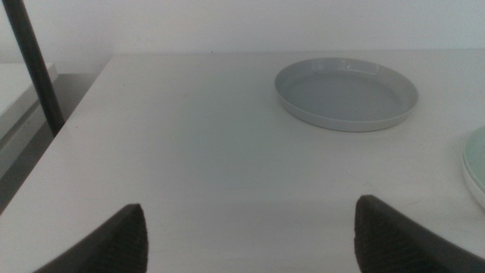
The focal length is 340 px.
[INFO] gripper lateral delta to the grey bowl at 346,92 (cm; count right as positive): +14.5
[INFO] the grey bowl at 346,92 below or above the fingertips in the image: above
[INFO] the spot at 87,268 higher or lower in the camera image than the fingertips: lower
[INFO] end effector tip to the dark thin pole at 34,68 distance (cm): 38.9
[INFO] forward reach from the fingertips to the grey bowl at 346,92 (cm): 37.6
